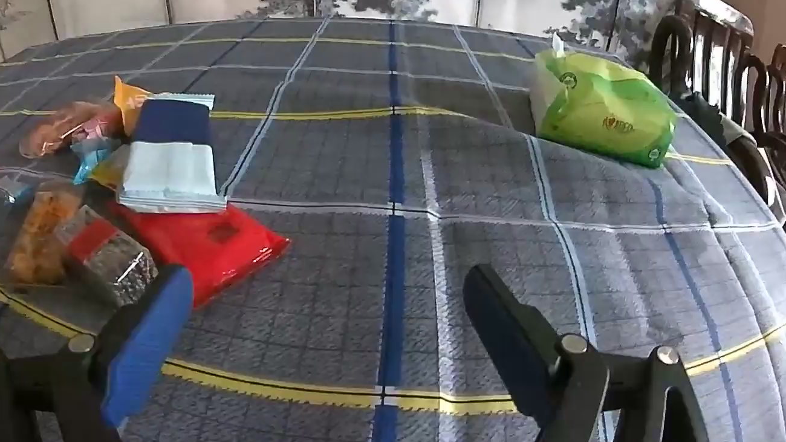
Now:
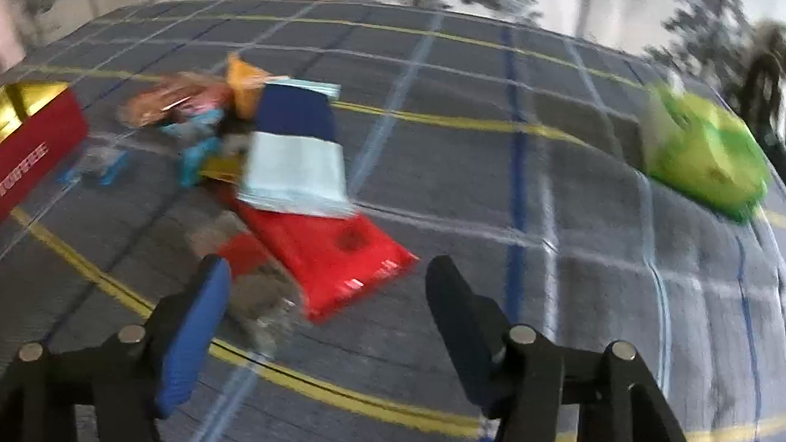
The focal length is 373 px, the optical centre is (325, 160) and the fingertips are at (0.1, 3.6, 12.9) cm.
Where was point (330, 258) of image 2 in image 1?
[206, 250]
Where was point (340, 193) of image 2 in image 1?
[211, 188]
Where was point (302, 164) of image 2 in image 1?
[173, 166]
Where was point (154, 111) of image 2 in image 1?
[52, 140]
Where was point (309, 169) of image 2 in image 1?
[180, 169]
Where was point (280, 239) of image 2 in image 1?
[159, 238]
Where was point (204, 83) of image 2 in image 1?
[95, 108]
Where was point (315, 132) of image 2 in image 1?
[189, 138]
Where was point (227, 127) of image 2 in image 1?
[116, 147]
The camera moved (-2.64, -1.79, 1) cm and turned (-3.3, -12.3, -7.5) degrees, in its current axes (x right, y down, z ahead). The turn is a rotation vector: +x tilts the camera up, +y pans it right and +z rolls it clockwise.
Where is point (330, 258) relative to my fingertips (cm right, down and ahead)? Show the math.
Same point in image 1: (206, 250)
Lens distortion: too large to triangulate
Depth ≈ 16.8 cm
Right of the camera = (x - centre x) · depth / focal length = (330 - 325) · 16.8 / 373 = 0.2 cm
Down from the camera = (y - centre y) · depth / focal length = (258 - 160) · 16.8 / 373 = 4.4 cm
From the fingertips = (right, down, depth) - fingertips = (0.2, 4.4, 16.8) - (0.1, 3.6, 12.9) = (0.1, 0.8, 3.9) cm
Between the fingers? no
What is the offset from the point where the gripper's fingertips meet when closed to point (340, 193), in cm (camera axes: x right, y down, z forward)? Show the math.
Same point in image 1: (211, 188)
Lens distortion: too large to triangulate
Depth ≈ 19.1 cm
Right of the camera = (x - centre x) · depth / focal length = (340 - 325) · 19.1 / 373 = 0.8 cm
Down from the camera = (y - centre y) · depth / focal length = (193 - 160) · 19.1 / 373 = 1.7 cm
From the fingertips = (right, down, depth) - fingertips = (0.8, 1.7, 19.1) - (0.1, 3.6, 12.9) = (0.7, -1.9, 6.2) cm
Between the fingers? no
